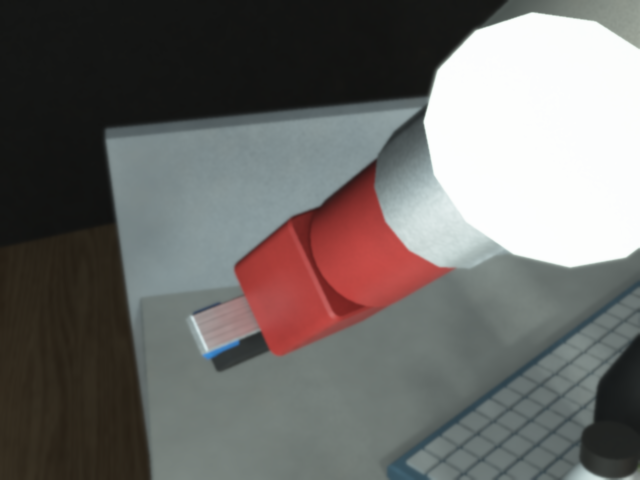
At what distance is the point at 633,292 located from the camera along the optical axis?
3.179 feet

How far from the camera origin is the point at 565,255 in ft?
0.888

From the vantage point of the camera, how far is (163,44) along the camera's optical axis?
2757 millimetres

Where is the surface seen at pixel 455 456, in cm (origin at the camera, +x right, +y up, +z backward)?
(9.4, -15.0, -80.1)

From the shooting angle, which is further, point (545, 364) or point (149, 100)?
point (149, 100)

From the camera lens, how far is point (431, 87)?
10.176 ft

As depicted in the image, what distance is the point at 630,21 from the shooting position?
24.7 cm

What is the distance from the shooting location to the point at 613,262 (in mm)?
1042

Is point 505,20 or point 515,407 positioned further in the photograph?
point 515,407

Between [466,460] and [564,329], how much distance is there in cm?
20.3

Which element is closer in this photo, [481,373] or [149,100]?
[481,373]

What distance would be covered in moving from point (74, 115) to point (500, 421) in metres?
2.098

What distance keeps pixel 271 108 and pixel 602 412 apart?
2.359m

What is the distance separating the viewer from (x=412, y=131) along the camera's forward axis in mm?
318

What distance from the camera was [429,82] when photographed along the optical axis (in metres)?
3.092

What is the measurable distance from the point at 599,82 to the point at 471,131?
3.3cm

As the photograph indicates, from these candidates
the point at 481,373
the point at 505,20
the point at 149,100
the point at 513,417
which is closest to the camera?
the point at 505,20

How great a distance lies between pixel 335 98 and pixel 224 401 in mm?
2177

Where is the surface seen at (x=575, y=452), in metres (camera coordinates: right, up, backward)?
(0.177, -0.147, -0.801)

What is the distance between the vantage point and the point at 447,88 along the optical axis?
264 millimetres

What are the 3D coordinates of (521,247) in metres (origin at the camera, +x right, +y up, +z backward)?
(0.048, -0.002, -0.275)

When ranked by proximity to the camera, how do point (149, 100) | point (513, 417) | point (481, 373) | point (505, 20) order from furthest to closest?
point (149, 100) → point (481, 373) → point (513, 417) → point (505, 20)

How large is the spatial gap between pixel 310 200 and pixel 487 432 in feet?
0.906
